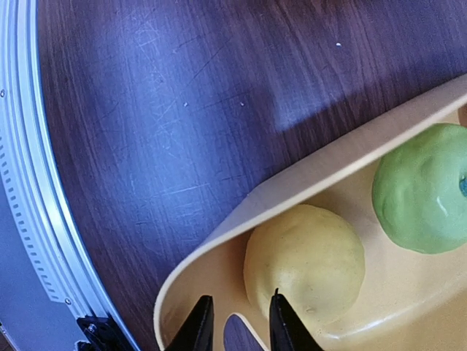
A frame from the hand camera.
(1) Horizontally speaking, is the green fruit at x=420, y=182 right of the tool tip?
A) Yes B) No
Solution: A
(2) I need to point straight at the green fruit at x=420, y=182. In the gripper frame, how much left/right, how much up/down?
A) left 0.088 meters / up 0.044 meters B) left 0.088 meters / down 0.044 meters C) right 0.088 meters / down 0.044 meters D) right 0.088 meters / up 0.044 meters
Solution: D
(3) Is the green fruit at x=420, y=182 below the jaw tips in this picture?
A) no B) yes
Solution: A
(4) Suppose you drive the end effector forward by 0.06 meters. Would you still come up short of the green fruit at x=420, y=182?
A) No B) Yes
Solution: A
